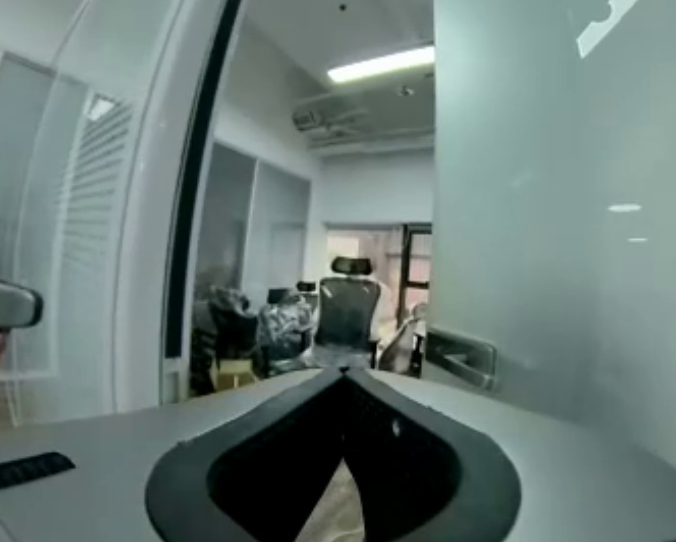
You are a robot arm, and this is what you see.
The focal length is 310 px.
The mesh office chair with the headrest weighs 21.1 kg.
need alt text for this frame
Wide-angle gripper view through an open doorway into a room with office chairs, some wrapped in clear plastic.

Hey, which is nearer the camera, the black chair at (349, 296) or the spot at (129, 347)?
The spot at (129, 347)

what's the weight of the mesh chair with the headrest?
21.1 kg

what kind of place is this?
an office room, seen through a doorway

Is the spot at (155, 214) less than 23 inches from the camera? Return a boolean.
True

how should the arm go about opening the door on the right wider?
Hook or grip the metal handle and swing the door slowly, keeping the gripper clear of the panel edge.

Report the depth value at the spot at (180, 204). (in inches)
About 11.3 inches

